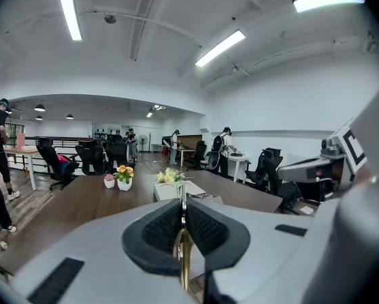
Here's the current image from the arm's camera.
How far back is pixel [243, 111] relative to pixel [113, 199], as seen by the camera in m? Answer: 2.10 metres
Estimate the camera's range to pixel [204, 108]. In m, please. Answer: 3.46 metres
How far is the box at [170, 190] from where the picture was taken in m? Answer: 0.51 metres
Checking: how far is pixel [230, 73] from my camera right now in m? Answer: 2.25 metres
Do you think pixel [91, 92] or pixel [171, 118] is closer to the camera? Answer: Pixel [91, 92]
